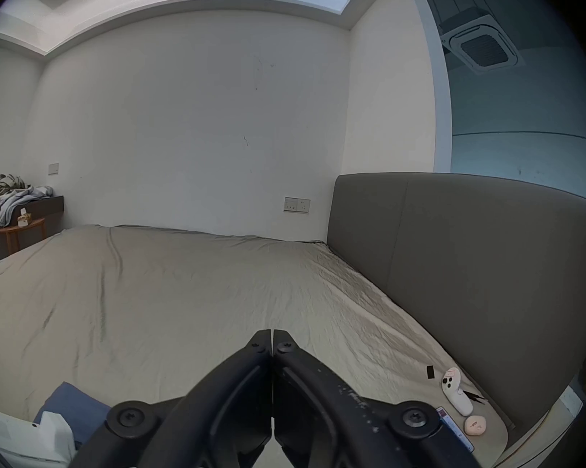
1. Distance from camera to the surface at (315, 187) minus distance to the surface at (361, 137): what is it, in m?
~0.26m
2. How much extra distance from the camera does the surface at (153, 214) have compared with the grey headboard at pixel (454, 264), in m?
~0.76m
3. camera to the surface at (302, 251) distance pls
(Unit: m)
~1.23m
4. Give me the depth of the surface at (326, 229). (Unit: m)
~1.48m
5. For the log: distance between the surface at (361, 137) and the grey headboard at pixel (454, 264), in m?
~0.96m
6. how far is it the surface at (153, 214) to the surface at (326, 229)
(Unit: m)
~1.25m
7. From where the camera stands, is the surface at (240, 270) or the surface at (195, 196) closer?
the surface at (240, 270)
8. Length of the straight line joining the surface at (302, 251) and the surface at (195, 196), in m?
~0.80m
